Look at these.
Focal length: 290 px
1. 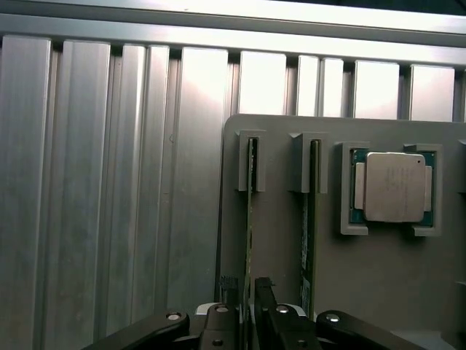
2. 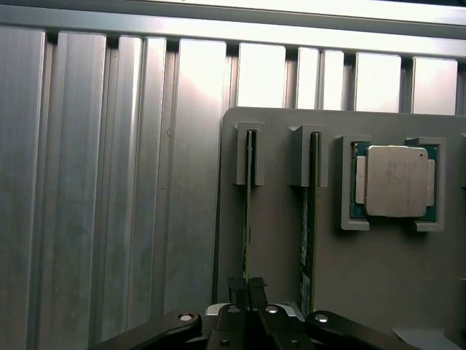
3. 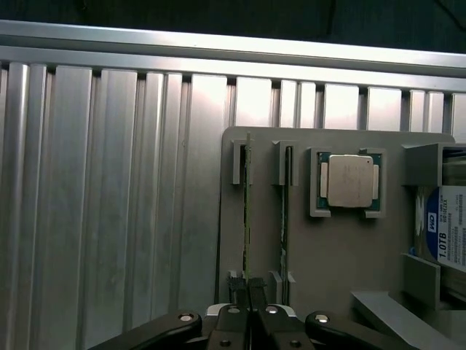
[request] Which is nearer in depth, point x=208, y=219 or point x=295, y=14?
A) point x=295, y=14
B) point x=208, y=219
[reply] B)
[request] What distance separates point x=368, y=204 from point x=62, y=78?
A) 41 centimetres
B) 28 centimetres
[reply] B)
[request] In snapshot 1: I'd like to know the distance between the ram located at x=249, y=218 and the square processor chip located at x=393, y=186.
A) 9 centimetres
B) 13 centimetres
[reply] A)
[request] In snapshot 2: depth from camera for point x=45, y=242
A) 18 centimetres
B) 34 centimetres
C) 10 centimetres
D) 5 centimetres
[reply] A)
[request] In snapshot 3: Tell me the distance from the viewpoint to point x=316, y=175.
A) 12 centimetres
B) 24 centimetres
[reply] B)
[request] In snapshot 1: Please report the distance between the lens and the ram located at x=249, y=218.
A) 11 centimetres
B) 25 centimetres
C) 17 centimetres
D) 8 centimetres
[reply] C)
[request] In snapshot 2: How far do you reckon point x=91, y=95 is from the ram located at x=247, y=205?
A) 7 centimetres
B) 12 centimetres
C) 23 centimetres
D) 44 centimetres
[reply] B)
